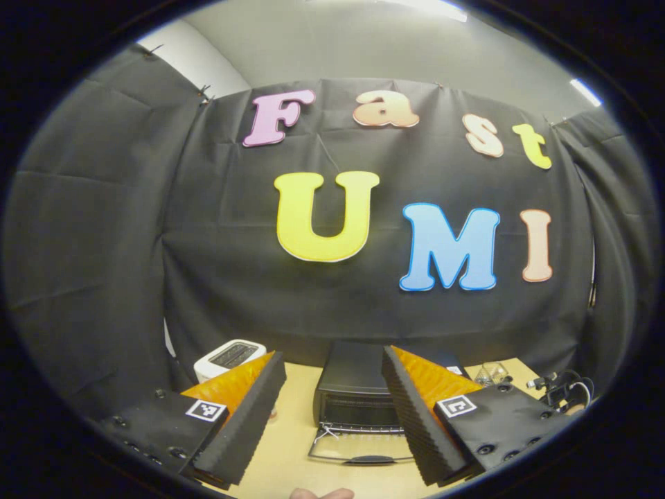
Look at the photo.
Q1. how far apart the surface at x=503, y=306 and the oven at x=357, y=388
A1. 24.8 inches.

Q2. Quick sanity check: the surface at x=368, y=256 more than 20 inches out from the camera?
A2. Yep.

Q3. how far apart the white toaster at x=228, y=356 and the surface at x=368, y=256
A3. 21.5 inches.

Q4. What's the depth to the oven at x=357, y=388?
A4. 14.0 inches.

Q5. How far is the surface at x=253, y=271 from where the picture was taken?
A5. 28.7 inches.

